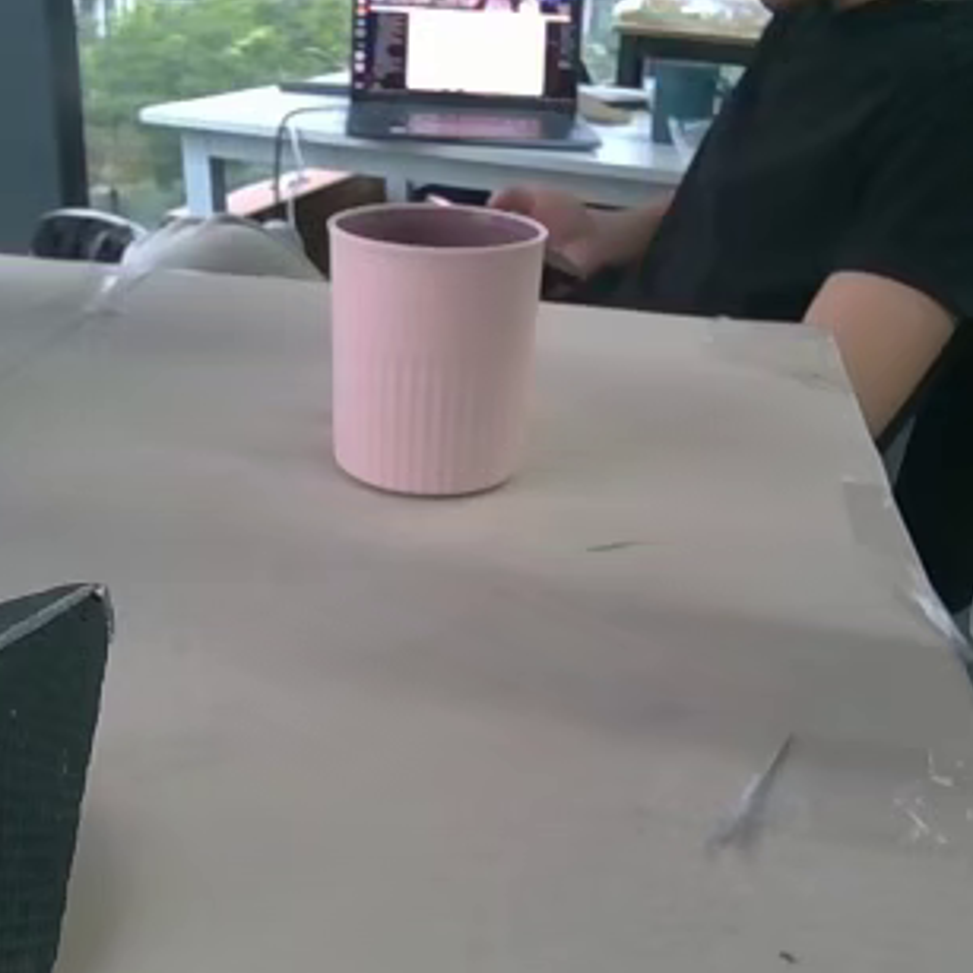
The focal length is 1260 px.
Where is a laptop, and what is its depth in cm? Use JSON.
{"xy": [467, 30], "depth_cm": 153.8}
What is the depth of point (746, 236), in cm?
88.8
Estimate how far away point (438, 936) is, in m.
0.26
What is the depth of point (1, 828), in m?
0.08
